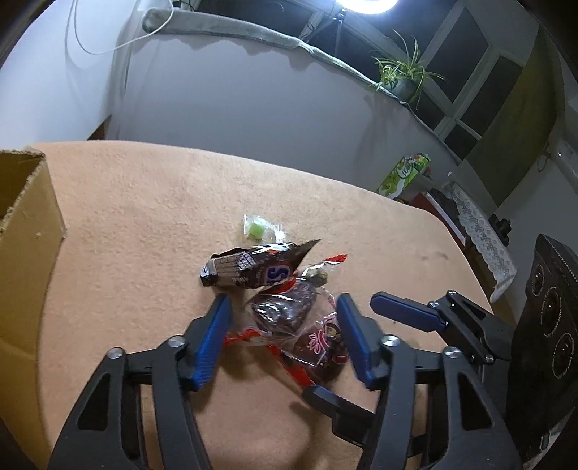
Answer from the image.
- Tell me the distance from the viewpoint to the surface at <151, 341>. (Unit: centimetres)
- Estimated at 9.6 centimetres.
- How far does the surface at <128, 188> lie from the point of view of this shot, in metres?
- Roughly 0.150 metres.
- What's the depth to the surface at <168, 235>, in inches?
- Its depth is about 5.6 inches.
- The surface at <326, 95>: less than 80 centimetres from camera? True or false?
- True
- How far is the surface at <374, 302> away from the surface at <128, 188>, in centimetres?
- I get 21.8 centimetres.
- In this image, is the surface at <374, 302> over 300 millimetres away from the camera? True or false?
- False
